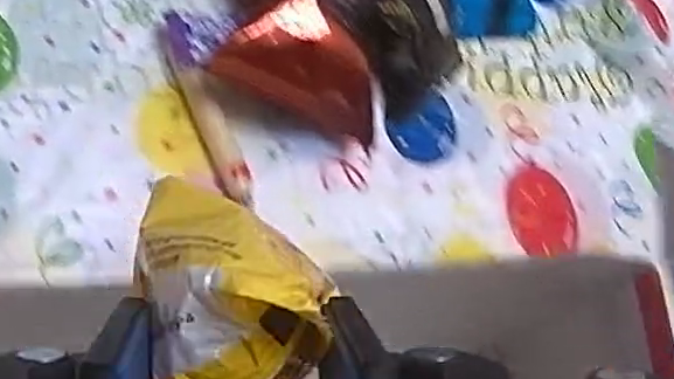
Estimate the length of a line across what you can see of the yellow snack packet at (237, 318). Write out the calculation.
Physical size ≈ 2.8 cm
Opposite edges: (154, 322), (322, 315)
Size in pixels = √((322 − 154)² + (322 − 315)²) = 168 px
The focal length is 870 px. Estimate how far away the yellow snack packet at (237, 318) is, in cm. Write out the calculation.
Distance = focal length × physical size / size in pixels = 870 × 2.8 / 168 = 14.5 cm
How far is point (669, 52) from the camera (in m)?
0.49
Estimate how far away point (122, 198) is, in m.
0.35
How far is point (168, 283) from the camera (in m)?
0.14
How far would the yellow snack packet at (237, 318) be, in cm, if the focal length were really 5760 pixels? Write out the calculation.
Distance = focal length × physical size / size in pixels = 5760 × 2.8 / 168 = 96.0 cm
